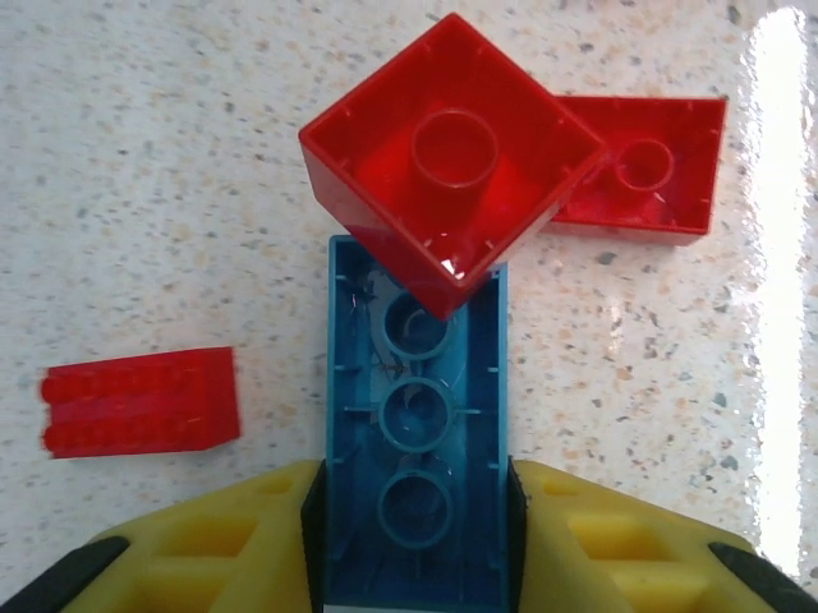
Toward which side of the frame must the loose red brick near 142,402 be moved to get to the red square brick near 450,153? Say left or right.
right
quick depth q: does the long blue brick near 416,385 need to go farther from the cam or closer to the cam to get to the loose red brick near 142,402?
farther
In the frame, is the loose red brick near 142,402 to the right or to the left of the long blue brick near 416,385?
left
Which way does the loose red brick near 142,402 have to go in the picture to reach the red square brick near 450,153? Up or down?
up
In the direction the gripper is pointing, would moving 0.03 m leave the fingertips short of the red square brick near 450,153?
No.
